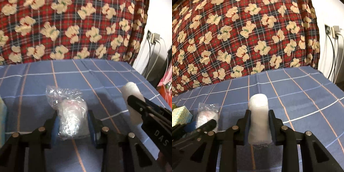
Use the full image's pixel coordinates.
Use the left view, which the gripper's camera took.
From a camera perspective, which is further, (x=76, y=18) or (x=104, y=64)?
(x=104, y=64)

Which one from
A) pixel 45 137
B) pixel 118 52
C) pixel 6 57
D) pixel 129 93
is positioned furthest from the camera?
pixel 118 52

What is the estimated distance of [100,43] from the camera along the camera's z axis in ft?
1.256

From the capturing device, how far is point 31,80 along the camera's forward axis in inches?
8.39

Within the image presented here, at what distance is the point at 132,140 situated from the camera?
0.059 meters

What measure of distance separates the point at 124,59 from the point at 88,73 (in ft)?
1.121

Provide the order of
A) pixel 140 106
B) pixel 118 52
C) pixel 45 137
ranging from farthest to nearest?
pixel 118 52, pixel 140 106, pixel 45 137

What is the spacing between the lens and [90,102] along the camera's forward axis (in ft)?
0.652

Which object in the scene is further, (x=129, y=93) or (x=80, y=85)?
(x=80, y=85)

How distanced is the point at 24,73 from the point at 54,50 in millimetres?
160

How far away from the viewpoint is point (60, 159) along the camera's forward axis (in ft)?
0.304

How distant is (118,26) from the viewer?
1.168 feet

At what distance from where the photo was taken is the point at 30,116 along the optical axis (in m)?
0.134

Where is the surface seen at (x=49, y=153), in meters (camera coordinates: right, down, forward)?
(-0.050, 0.101, 0.095)

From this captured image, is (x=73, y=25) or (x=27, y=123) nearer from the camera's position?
(x=27, y=123)

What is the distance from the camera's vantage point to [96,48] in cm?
39.4

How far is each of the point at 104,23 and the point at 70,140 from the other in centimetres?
43.0

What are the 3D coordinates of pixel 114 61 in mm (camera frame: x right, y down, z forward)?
(167, -140, 474)

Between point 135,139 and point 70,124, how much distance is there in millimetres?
78

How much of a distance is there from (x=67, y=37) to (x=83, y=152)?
36.7cm

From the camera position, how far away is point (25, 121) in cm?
12.3

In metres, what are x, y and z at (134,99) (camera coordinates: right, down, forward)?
(0.079, 0.020, 0.127)

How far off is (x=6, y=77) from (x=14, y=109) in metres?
0.146
